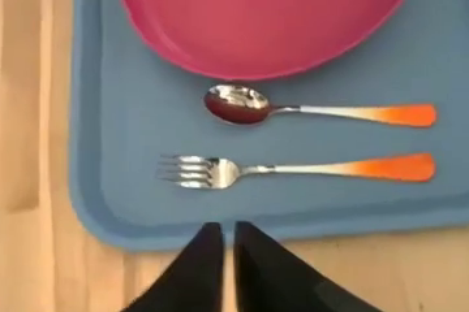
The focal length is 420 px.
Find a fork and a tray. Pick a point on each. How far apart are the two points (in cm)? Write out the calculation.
Fork: at (194, 172), depth ≈ 35.4 cm
Tray: at (451, 56), depth ≈ 32.5 cm
Difference in the image plane ≈ 21.9 cm
Depth difference = 35.4 − 32.5 = 2.9 cm
Total distance = √(difference in the image plane² + depth difference²) = √(21.9² + 2.9²) = 22.1 cm
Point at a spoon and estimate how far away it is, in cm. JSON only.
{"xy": [237, 103], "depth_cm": 33.7}
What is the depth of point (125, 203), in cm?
36.5
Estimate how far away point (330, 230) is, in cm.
29.9
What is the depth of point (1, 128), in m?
0.424
